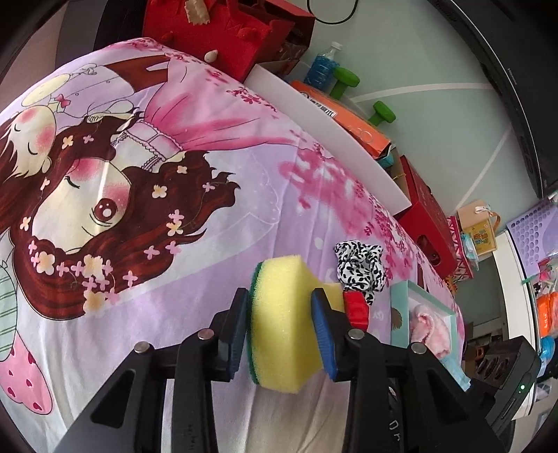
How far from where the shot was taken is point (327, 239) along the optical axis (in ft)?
0.773

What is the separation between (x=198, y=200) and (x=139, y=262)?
0.225 ft

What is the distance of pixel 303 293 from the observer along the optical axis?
113 millimetres

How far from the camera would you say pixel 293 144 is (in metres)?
0.274

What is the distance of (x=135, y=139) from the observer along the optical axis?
5.68 inches

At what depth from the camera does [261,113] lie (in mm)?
268

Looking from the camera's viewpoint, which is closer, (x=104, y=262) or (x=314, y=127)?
(x=104, y=262)

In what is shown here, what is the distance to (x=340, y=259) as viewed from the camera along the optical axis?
8.52 inches

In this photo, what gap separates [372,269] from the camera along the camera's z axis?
7.96 inches

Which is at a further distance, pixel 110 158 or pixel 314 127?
pixel 314 127

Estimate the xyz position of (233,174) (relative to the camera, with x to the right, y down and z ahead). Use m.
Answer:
(-0.042, -0.063, 0.194)

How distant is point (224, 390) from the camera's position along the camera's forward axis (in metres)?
0.115

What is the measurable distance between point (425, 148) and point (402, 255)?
459mm

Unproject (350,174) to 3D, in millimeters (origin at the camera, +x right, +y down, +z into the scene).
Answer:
(125, -113, 345)

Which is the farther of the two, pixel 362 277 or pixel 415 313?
pixel 415 313

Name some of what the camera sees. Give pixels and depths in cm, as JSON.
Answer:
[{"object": "printed bedsheet", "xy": [209, 195], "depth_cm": 17.0}, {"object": "sponge", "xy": [284, 321], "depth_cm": 10.1}]

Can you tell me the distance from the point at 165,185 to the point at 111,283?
0.086 m

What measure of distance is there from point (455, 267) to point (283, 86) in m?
0.698
